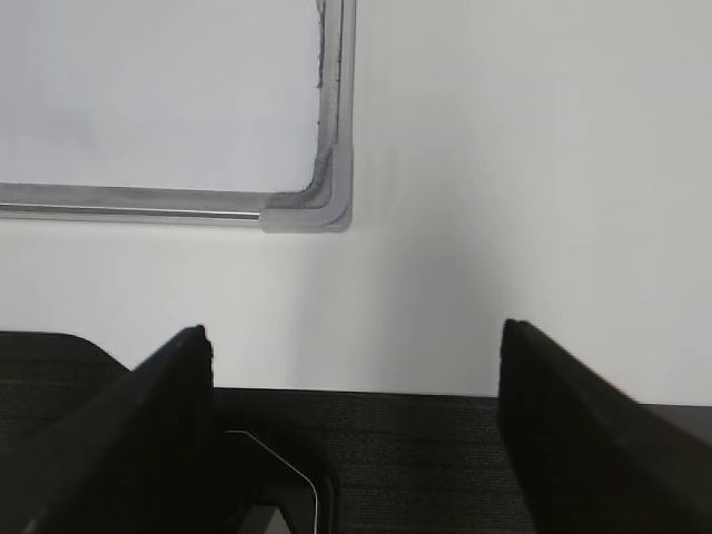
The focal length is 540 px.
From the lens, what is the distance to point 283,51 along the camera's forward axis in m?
0.314

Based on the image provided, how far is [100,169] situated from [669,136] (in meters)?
0.314

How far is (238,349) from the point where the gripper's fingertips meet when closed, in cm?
17.7

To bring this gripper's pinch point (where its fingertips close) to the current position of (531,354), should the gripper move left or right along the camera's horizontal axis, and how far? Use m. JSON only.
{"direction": "right", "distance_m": 0.033}

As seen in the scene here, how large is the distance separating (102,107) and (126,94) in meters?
0.015

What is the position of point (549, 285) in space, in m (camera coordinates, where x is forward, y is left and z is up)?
(0.290, -0.101, -0.020)

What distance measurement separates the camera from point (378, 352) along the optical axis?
283 mm

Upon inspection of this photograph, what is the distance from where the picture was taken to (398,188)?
30.2cm

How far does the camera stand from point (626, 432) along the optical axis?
0.078 meters

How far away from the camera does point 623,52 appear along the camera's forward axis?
1.042ft

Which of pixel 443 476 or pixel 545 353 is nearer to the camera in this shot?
pixel 545 353

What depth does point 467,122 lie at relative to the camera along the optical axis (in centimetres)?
31.0

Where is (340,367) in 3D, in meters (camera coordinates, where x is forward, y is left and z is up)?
(0.282, 0.009, -0.063)

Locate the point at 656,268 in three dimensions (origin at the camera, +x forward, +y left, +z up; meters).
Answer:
(0.290, -0.157, -0.012)

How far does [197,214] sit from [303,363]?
9.6 cm

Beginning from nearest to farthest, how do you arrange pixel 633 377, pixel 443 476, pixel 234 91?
1. pixel 633 377
2. pixel 234 91
3. pixel 443 476

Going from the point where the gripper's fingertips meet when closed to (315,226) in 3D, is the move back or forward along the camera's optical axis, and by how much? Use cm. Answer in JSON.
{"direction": "forward", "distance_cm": 16.3}

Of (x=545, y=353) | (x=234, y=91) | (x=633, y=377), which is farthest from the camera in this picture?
(x=234, y=91)

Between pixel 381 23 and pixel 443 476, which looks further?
pixel 443 476

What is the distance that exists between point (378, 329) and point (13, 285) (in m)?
0.196

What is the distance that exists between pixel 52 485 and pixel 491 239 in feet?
0.840

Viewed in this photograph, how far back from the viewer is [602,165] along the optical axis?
0.303 m

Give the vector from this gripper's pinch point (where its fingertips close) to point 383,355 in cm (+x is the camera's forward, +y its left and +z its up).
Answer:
(16.2, -1.4, -3.1)

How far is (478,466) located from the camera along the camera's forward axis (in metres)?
0.714

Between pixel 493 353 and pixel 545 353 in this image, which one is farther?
pixel 493 353

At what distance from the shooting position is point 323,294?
0.952 feet

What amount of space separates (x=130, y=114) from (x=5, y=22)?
9.9cm
